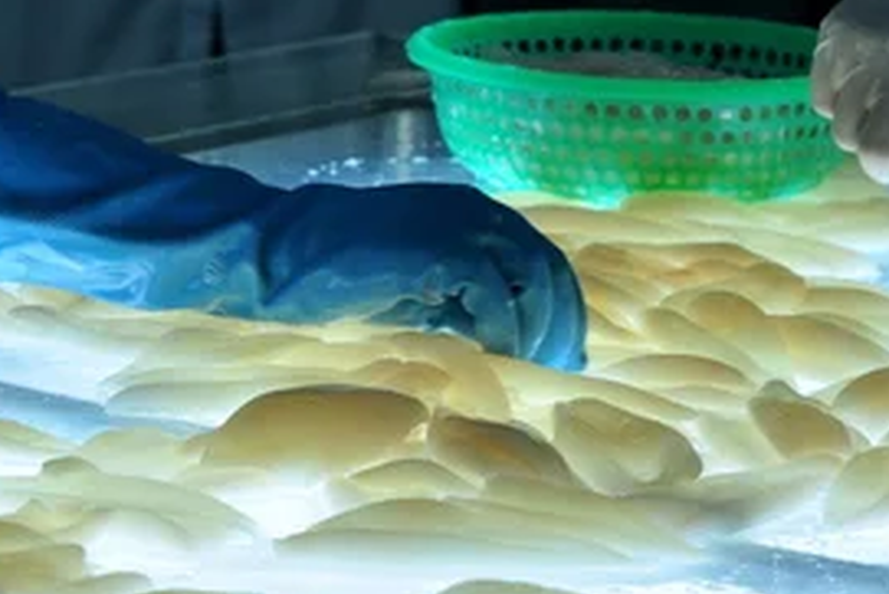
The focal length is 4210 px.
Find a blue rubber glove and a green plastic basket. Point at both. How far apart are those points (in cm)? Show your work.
Blue rubber glove: at (250, 237), depth ≈ 185.5 cm
Green plastic basket: at (628, 109), depth ≈ 209.7 cm
Offset across the image ≈ 18.4 cm
Depth offset = 209.7 - 185.5 = 24.2 cm
Distance = sqrt(offset across the image^2 + depth offset^2) = sqrt(18.4^2 + 24.2^2) = 30.4 cm
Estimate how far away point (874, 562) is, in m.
1.643
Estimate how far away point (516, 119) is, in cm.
211.3
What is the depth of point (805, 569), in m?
1.626
